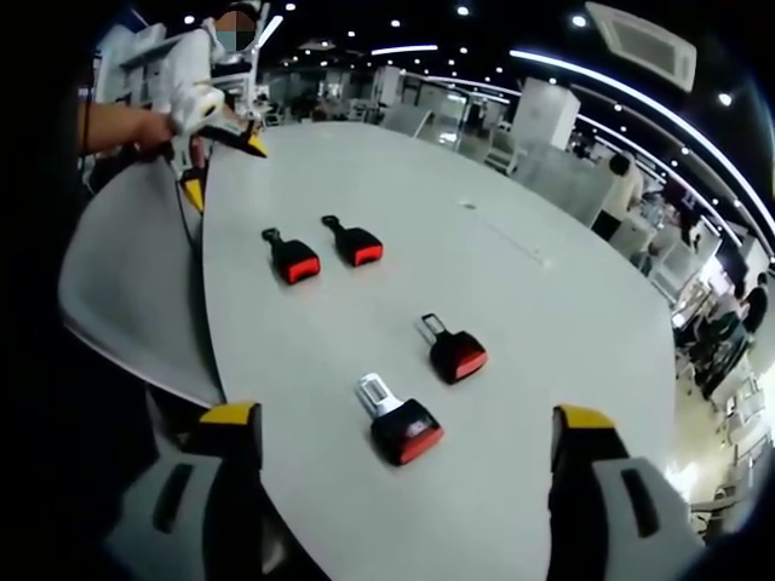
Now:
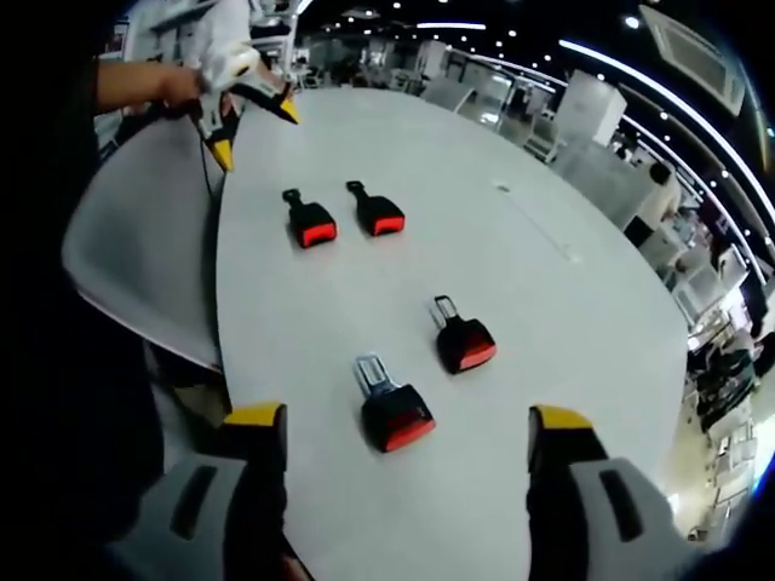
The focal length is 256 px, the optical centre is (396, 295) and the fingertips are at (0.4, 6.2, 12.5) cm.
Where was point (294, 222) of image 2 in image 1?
[277, 259]
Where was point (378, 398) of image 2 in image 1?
[384, 415]
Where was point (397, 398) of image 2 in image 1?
[403, 413]
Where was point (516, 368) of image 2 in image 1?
[510, 371]
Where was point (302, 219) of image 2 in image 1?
[284, 256]
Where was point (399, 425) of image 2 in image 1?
[409, 438]
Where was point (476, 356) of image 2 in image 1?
[469, 364]
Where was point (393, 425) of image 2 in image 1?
[403, 439]
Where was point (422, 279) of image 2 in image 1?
[405, 300]
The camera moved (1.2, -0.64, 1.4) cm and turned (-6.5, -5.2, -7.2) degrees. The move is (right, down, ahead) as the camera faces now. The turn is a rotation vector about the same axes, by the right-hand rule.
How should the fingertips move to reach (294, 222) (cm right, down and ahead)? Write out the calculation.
In image 1: (277, 259)
Lens distortion: too large to triangulate
Estimated depth ≈ 29.9 cm
Right of the camera ≈ -12.9 cm
Down from the camera ≈ -9.4 cm
Offset = (right, down, depth) - fingertips = (-12.9, -9.4, 29.9) - (0.4, 6.2, 12.5) = (-13.3, -15.6, 17.4) cm
If I closed now, would that point be between the fingertips? no
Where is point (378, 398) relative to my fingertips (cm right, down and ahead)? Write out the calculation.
In image 1: (384, 415)
Lens distortion: too large to triangulate
Estimated depth ≈ 19.5 cm
Right of the camera ≈ -1.5 cm
Down from the camera ≈ 8.3 cm
Offset = (right, down, depth) - fingertips = (-1.5, 8.3, 19.5) - (0.4, 6.2, 12.5) = (-1.9, 2.1, 7.0) cm
If I closed now, would that point be between the fingertips? no
